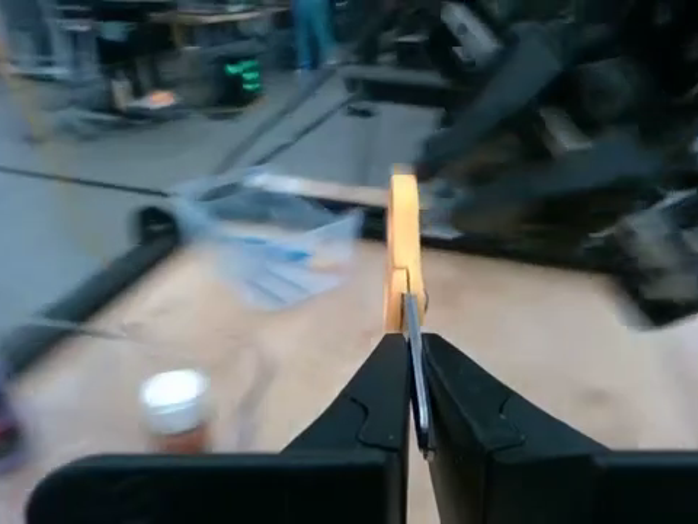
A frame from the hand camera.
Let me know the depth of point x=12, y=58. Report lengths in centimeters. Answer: 337.0 centimeters
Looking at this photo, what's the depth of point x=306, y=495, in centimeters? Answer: 3.6 centimeters
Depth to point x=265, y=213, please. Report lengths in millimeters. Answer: 644 millimeters
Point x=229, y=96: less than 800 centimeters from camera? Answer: Yes
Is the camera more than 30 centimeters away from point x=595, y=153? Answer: No
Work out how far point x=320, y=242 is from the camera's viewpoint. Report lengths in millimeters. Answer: 478 millimeters
